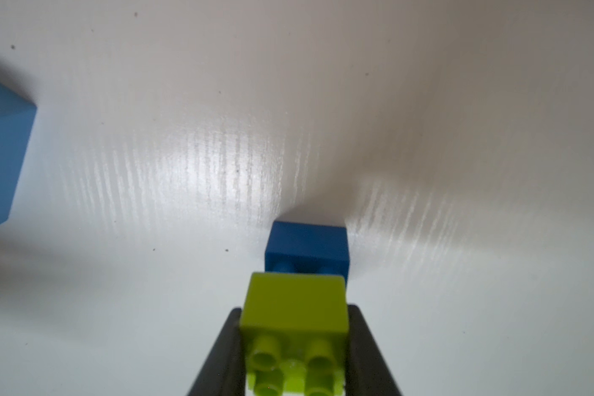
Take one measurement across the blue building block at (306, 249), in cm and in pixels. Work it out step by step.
Actual size ≈ 3.2 cm
Endpoints: (267, 245), (348, 254)
Size in the image = √((348 - 267)² + (254 - 245)²) = 81 px
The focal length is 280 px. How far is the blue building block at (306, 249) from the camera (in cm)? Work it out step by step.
Distance = focal length × actual size / size in the image = 280 × 3.2 / 81 = 11.1 cm
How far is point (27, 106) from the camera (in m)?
0.109
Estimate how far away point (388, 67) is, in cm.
10.0
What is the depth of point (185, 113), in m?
0.109
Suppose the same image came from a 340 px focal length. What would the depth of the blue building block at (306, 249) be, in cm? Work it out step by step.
Distance = focal length × actual size / size in the image = 340 × 3.2 / 81 = 13.4 cm
